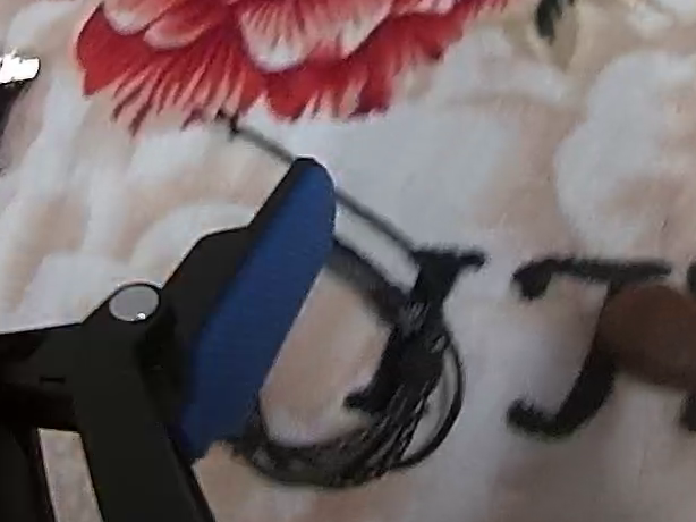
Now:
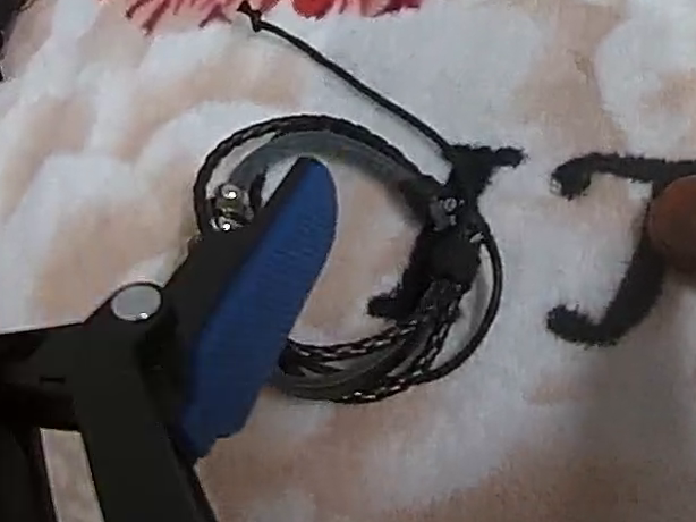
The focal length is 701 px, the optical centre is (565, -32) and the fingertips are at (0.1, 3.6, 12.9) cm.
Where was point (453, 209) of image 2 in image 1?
[420, 314]
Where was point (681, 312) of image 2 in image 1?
[631, 409]
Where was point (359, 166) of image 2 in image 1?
[333, 270]
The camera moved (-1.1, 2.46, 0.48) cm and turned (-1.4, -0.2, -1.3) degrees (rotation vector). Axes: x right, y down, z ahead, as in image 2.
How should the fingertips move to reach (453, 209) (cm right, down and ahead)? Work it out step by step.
In image 1: (420, 314)
Lens distortion: too large to triangulate
Depth ≈ 14.5 cm
Right of the camera ≈ -2.4 cm
Down from the camera ≈ 5.2 cm
From the fingertips = (right, down, depth) - fingertips = (-2.4, 5.2, 14.5) - (0.1, 3.6, 12.9) = (-2.5, 1.6, 1.6) cm
Is that point where the fingertips would close? no
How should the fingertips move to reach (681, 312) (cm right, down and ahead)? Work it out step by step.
In image 1: (631, 409)
Lens distortion: too large to triangulate
Depth ≈ 13.5 cm
Right of the camera ≈ 2.5 cm
Down from the camera ≈ 7.3 cm
From the fingertips = (right, down, depth) - fingertips = (2.5, 7.3, 13.5) - (0.1, 3.6, 12.9) = (2.4, 3.7, 0.6) cm
Is that point where the fingertips would close? no
